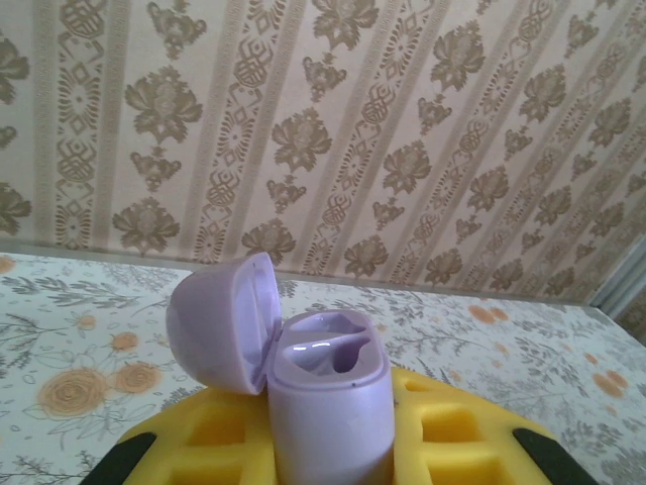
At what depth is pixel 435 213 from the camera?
0.547 metres

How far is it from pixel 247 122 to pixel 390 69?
161 mm

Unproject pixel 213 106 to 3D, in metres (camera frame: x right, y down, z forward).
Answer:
(-0.111, -0.135, 0.386)

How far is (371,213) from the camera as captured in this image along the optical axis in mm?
515

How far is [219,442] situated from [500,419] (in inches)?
2.01

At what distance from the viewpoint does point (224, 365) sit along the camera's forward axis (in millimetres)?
66

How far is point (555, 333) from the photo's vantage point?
1.966 feet

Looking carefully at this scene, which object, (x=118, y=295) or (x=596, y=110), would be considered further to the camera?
(x=596, y=110)

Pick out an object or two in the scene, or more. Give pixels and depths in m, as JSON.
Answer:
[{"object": "lilac egg-shaped plastic charging case", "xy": [328, 400], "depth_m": 0.057}]

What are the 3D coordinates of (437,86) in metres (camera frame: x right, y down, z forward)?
(0.125, -0.177, 0.442)

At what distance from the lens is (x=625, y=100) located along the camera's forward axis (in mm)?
530

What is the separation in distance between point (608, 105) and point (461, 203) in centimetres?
23.3

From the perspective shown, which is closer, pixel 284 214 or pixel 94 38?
pixel 94 38

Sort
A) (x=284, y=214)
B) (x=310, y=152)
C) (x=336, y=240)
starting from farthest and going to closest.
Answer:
(x=336, y=240), (x=284, y=214), (x=310, y=152)

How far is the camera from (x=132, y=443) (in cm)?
6.4

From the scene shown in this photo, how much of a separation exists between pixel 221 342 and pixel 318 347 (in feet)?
0.060

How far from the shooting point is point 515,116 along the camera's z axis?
1.619 feet

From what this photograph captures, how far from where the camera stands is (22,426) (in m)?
0.247
